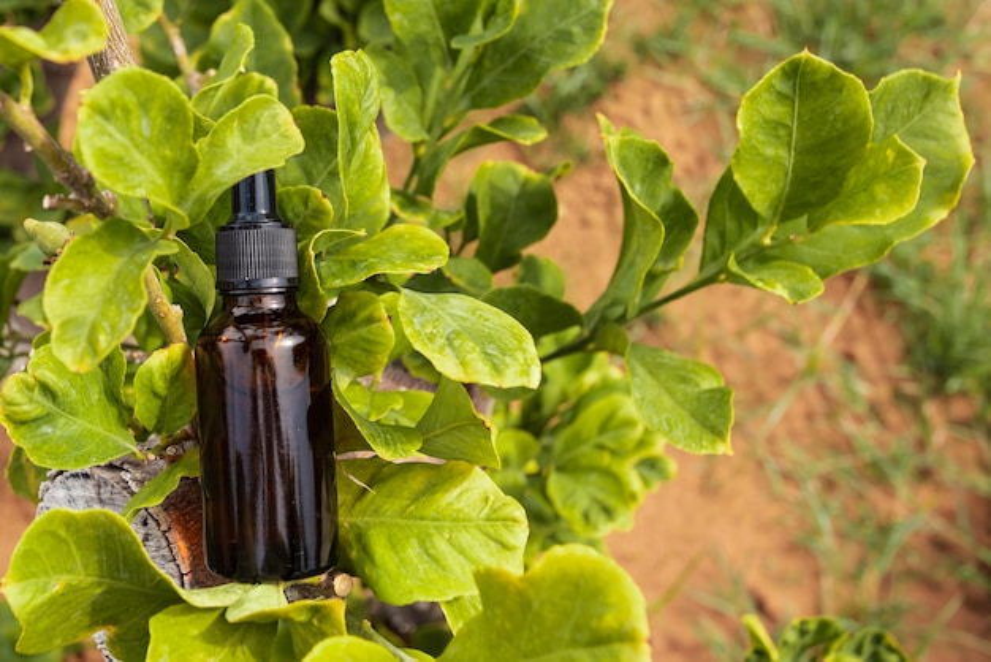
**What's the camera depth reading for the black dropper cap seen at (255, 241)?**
Around 13.4 inches.

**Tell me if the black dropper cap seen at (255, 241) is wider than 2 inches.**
No.

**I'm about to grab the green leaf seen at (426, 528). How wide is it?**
Around 1.3 inches.

